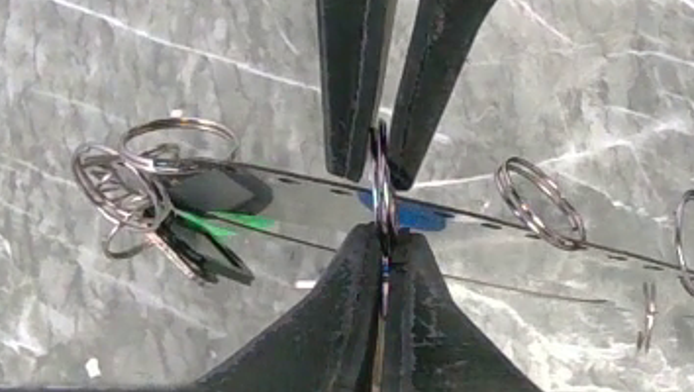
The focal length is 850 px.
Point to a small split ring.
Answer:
[381,189]

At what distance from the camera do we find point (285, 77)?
1.182 ft

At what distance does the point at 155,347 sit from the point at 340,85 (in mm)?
257

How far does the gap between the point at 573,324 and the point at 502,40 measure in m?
0.115

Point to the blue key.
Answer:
[424,222]

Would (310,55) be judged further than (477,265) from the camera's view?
Yes

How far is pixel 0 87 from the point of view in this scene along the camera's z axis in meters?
0.406

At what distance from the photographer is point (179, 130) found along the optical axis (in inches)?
14.58

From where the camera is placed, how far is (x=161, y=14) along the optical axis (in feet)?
1.263

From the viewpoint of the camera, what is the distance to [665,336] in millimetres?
297

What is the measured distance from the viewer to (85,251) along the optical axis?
0.376 metres

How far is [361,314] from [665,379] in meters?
0.227

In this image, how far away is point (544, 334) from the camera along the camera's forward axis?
0.310m

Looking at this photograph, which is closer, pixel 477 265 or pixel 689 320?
pixel 689 320

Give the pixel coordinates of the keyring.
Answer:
(540,198)

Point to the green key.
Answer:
(234, 226)

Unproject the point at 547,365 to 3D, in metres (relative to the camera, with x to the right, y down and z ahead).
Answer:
(0.074, 0.062, 0.308)

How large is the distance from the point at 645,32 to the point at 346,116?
0.735 feet

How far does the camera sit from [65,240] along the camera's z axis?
38.0 cm

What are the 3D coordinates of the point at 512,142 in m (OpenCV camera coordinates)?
(0.065, -0.021, 0.325)
